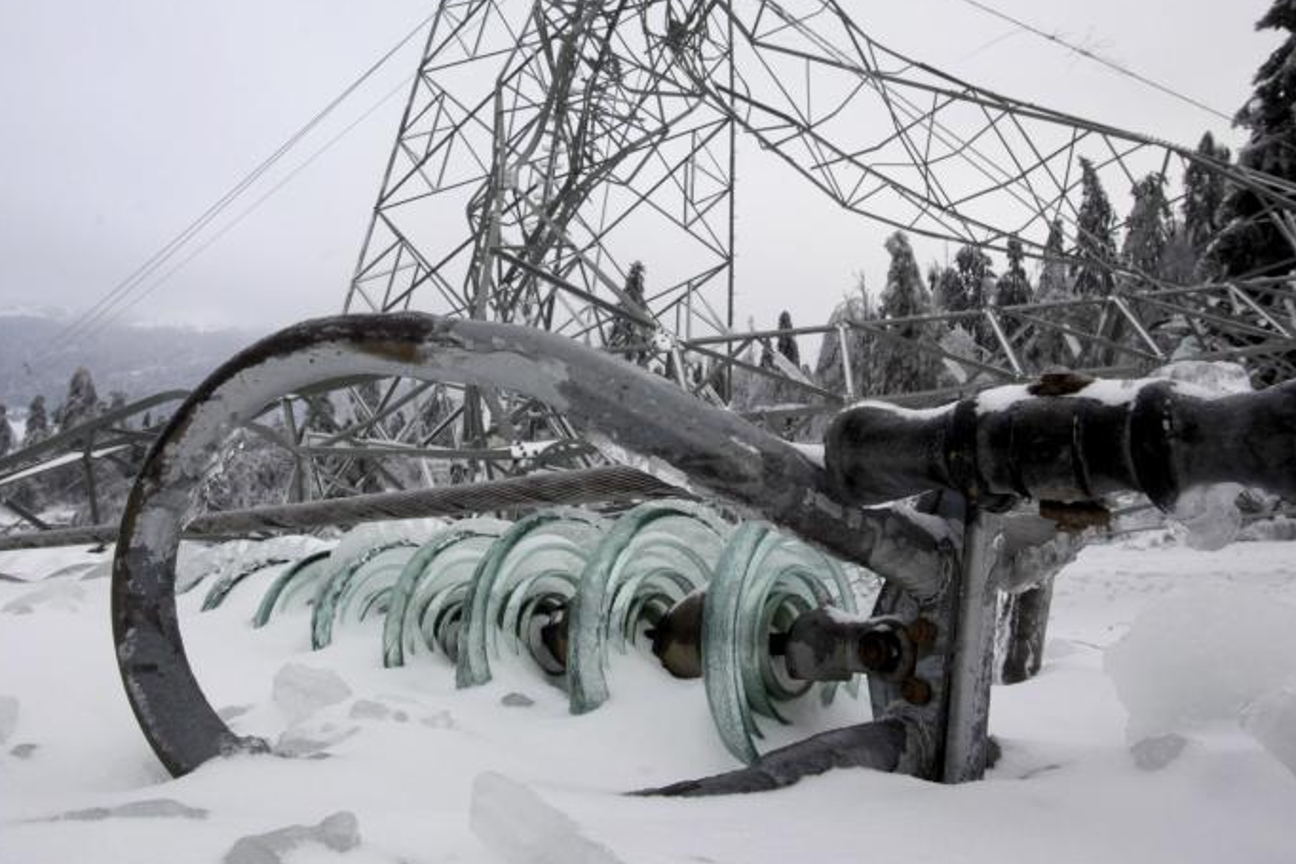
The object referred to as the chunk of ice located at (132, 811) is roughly 15.4 centimeters long.
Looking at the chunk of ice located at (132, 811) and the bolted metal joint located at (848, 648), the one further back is the bolted metal joint.
